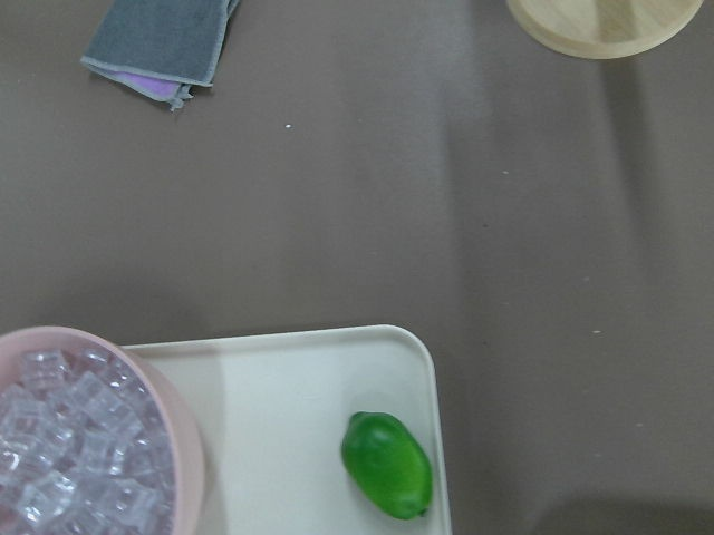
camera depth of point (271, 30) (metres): 0.444
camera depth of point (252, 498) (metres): 0.369
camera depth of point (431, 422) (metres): 0.349
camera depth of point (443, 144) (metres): 0.390
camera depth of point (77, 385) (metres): 0.328
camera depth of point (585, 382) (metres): 0.335
